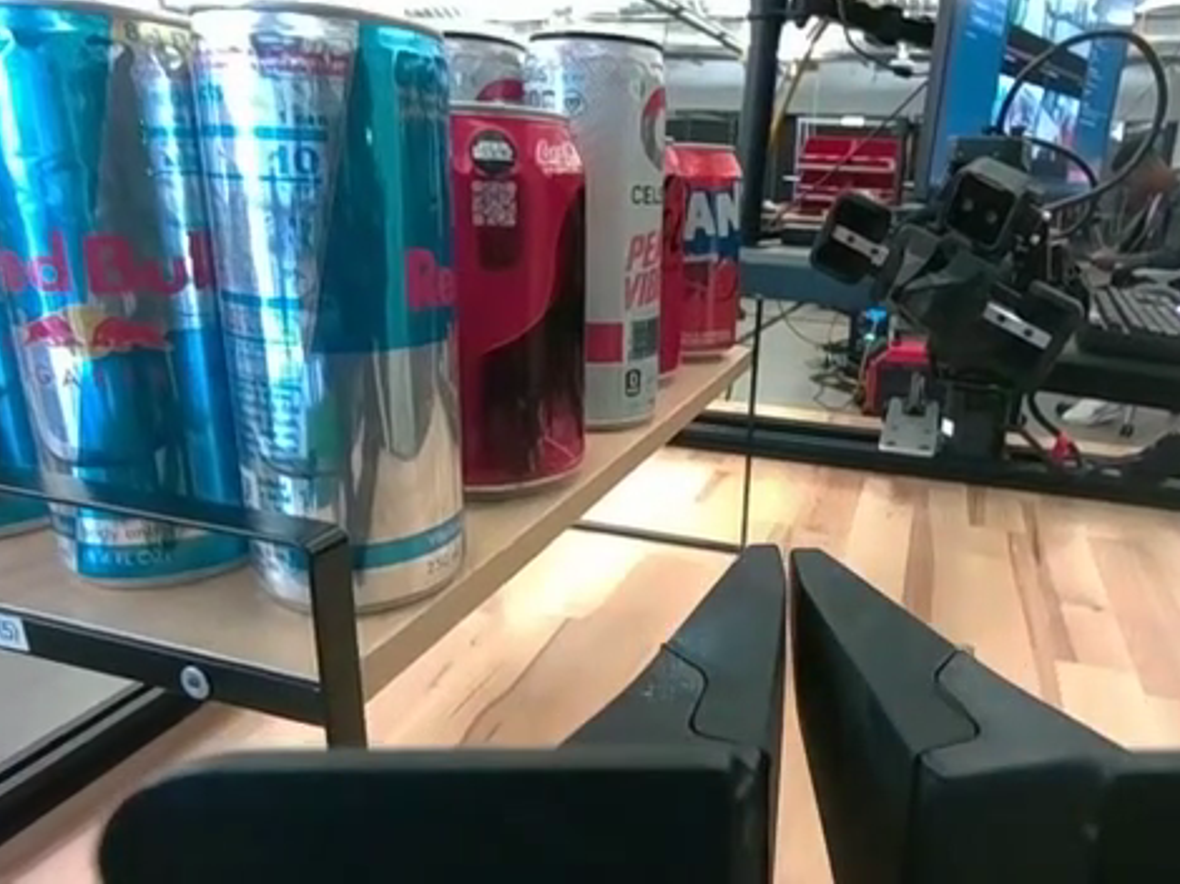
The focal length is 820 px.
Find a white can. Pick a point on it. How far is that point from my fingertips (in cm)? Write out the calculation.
Where the fingertips would meet: at (788, 582), depth ≈ 11.0 cm
White can: at (596, 69), depth ≈ 30.2 cm
Ahead = object depth − fingertip depth = 30.2 − 11.0 = 19.2 cm
Right of the fingertips ≈ -5.4 cm
Down from the fingertips ≈ -15.7 cm
Distance = √(ahead² + right² + down²) = √(19.2² + (-5.4)² + (-15.7)²) = 25.4 cm
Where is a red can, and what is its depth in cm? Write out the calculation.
Position in the image: (518, 167)
Edge pixels: (518, 106), (518, 488)
Size in pixels = 488 − 106 = 382 px
True size ≈ 11.7 cm
Depth = focal length × true size / size in pixels = 820 × 11.7 / 382 = 25.1 cm
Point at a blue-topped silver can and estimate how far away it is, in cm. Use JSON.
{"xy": [322, 76], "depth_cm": 16.4}
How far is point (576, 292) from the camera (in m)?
0.27
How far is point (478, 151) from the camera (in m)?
0.23
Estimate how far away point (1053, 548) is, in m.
0.60
